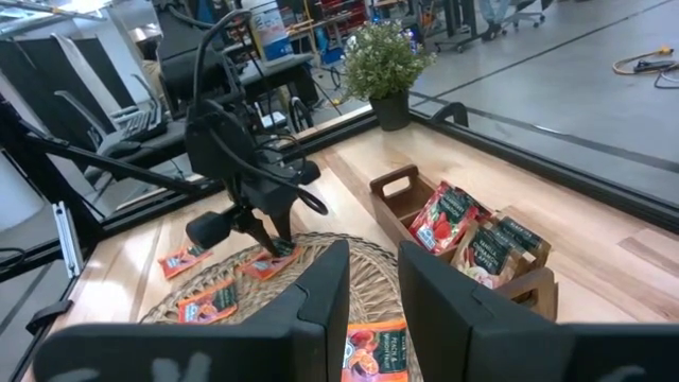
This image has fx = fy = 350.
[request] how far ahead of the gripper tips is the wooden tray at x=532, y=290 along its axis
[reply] Around 13.0 cm
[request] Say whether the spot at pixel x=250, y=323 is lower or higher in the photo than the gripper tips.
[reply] Lower
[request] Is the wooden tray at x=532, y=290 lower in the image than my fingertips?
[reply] Yes
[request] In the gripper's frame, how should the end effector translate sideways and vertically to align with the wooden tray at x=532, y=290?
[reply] Right by 14.0 cm and down by 11.1 cm
